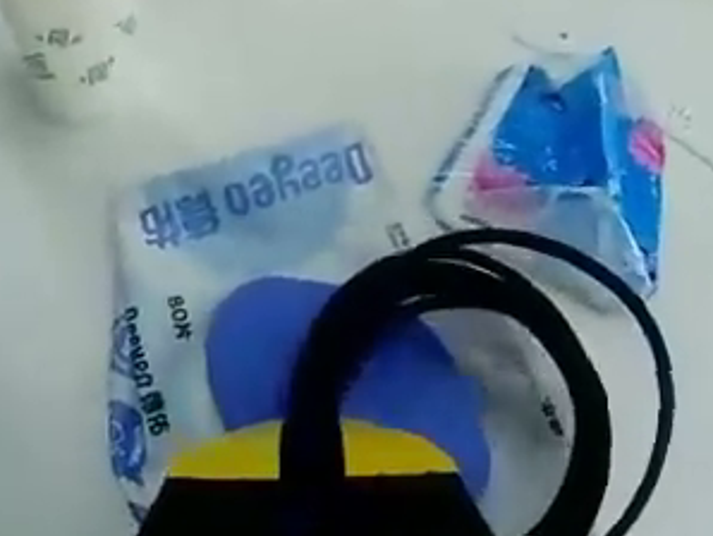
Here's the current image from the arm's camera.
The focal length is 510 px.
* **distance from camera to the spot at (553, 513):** 12.3 centimetres
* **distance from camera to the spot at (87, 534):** 11.9 centimetres
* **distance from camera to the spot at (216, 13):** 28.3 centimetres
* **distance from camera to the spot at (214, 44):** 26.1 centimetres
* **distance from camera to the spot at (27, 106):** 21.5 centimetres
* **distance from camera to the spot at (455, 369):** 15.4 centimetres
